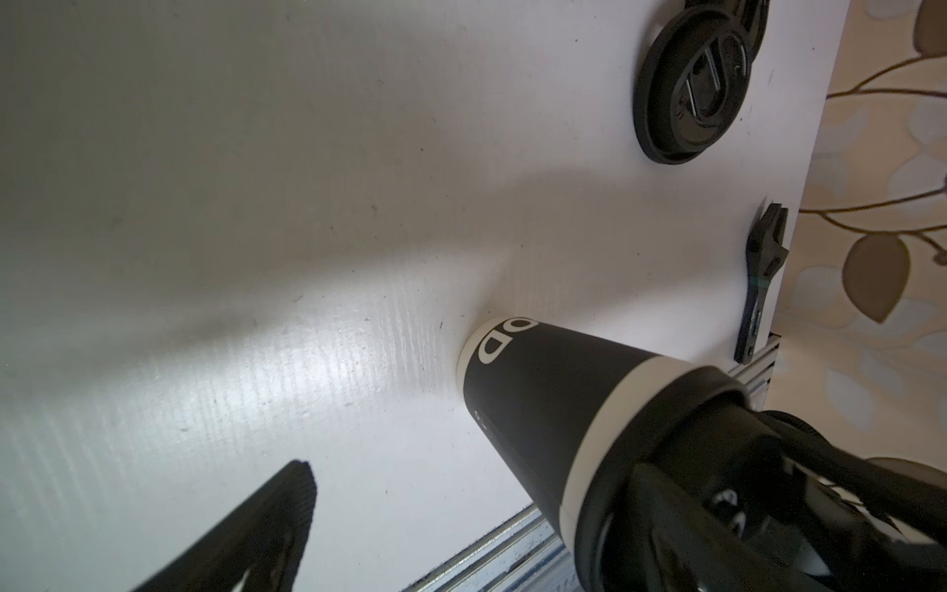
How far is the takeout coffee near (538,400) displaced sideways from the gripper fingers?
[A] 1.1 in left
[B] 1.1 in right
[B]
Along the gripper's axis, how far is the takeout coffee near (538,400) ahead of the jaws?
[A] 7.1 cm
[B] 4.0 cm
[B]
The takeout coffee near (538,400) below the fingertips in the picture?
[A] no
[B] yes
[A]
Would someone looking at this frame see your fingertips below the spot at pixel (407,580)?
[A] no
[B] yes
[A]
